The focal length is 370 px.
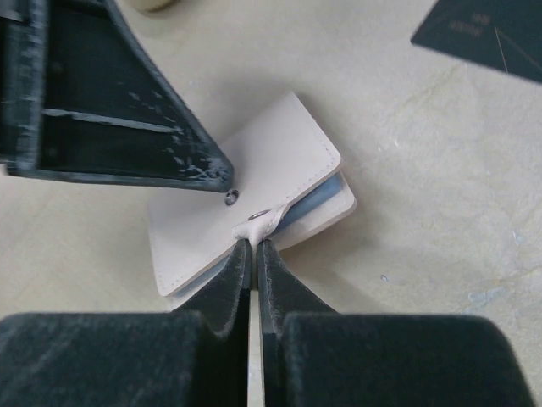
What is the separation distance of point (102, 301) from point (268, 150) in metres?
0.149

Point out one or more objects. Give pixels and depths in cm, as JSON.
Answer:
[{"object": "card holder", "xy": [266, 162], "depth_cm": 16.4}]

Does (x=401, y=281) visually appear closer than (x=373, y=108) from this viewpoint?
Yes

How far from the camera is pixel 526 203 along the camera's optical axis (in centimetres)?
14.5

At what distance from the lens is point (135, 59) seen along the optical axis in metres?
0.137

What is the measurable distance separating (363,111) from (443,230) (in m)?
0.069

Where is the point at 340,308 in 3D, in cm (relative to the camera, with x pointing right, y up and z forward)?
(3.1, -4.7, 16.4)

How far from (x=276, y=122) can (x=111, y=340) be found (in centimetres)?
14.8

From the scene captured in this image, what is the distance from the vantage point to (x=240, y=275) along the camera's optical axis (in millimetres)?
102

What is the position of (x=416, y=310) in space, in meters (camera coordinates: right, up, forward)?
(0.059, -0.044, 0.151)

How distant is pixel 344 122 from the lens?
0.615ft

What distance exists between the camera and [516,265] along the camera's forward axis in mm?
141

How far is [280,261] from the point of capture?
0.116 metres

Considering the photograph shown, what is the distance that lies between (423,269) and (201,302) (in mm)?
106

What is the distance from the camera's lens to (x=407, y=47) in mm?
184

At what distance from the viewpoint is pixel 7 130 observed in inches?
4.57

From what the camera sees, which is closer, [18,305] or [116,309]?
[116,309]

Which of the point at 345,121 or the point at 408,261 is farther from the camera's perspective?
the point at 345,121
